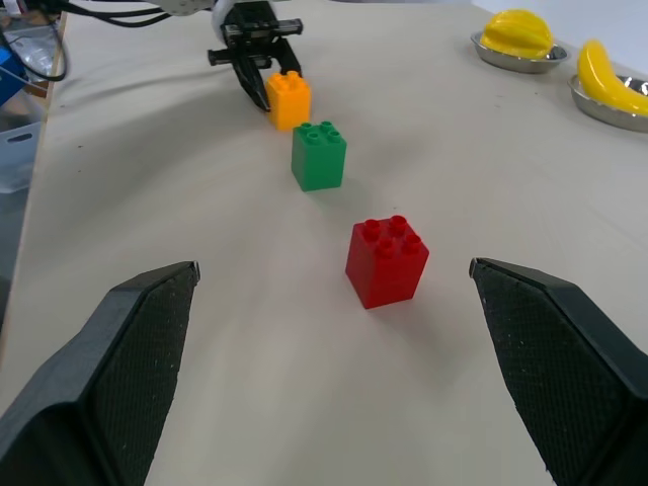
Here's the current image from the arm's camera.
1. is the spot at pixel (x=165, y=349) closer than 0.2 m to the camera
yes
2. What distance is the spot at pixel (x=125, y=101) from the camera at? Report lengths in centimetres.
The camera is 38 cm from the spot at pixel (x=125, y=101).
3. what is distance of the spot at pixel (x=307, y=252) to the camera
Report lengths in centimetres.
Its depth is about 25 cm.
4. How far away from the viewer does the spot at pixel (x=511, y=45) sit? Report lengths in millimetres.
Looks like 561 mm.
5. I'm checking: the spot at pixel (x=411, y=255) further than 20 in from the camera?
no
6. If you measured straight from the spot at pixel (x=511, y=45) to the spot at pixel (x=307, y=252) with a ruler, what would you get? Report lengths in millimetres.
I'd say 503 mm.
